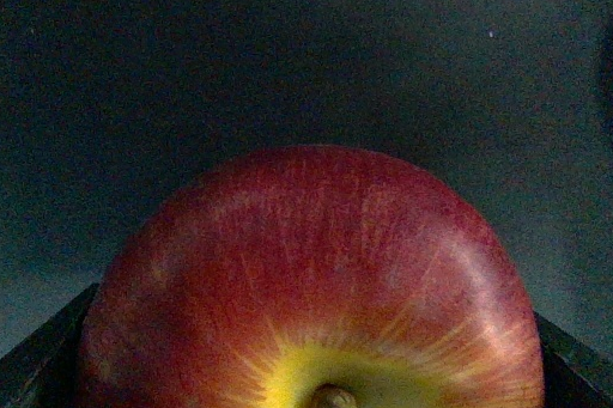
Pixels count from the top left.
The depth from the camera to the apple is seven centimetres.
